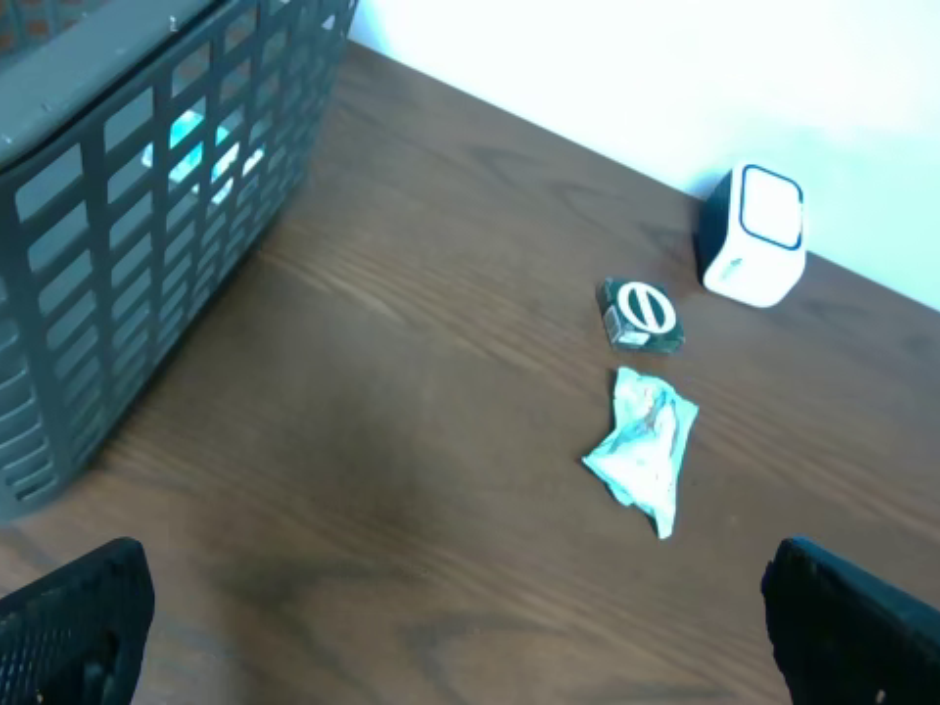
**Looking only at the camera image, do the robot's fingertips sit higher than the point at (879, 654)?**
yes

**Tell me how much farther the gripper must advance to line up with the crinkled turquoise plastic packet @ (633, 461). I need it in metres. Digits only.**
0.295

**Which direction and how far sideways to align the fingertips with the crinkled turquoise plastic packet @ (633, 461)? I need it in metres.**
right by 0.125

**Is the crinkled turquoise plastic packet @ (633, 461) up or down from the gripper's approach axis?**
down

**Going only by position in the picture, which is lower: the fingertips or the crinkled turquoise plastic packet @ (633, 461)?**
the fingertips

